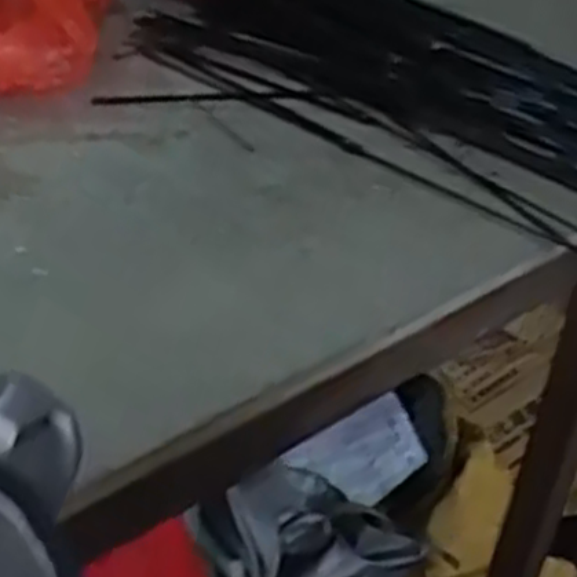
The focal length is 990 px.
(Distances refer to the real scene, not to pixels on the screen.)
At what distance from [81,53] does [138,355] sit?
11.97 inches

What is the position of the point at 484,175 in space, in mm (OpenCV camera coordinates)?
(129, -75, 675)

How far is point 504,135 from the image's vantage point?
0.713 m

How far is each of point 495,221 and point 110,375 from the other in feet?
0.920

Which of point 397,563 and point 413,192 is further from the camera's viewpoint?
point 397,563

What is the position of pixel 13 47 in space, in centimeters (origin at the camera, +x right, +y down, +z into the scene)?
(-19.7, -17.3, 69.7)

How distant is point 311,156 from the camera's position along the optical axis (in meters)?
0.675

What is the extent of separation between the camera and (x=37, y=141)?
658mm

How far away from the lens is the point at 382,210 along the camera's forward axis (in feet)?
2.040

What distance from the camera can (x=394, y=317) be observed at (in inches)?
20.78

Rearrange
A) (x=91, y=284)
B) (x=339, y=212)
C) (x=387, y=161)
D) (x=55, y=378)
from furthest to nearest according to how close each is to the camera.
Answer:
1. (x=387, y=161)
2. (x=339, y=212)
3. (x=91, y=284)
4. (x=55, y=378)

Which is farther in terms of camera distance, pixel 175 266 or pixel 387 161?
pixel 387 161

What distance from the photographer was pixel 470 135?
72.8 cm

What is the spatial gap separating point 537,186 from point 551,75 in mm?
171

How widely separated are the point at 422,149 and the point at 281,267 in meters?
0.213

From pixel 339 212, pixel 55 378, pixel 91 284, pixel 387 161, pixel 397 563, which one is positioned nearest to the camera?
pixel 55 378

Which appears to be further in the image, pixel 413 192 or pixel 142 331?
pixel 413 192

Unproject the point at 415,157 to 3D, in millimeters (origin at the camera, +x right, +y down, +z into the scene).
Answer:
(86, -90, 693)

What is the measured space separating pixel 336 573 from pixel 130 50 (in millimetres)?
575

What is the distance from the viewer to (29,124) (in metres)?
0.682

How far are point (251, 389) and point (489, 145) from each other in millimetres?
335

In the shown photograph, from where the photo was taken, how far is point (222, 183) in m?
0.628

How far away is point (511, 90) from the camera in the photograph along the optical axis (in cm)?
76.8
